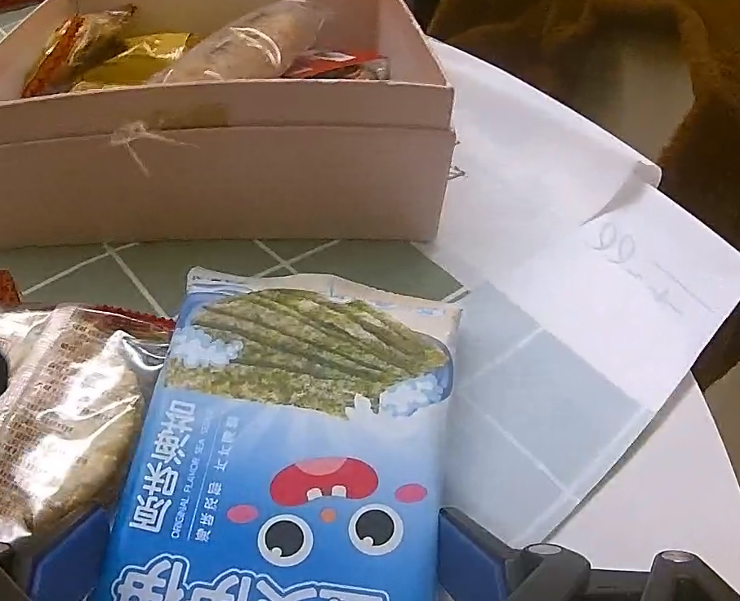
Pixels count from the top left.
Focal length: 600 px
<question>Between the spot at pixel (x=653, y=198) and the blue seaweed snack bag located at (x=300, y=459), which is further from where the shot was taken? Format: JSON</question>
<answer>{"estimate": "spot at pixel (x=653, y=198)"}</answer>
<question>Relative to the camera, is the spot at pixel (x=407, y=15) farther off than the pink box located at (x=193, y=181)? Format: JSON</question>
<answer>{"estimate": true}</answer>
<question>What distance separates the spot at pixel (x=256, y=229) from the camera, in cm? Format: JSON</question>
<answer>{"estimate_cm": 23.1}</answer>
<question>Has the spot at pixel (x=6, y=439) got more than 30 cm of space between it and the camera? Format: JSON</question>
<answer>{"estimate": false}</answer>
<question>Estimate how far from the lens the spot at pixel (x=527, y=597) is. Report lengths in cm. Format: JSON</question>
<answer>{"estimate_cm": 7.5}</answer>
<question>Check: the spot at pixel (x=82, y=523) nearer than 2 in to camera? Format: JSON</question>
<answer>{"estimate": false}</answer>
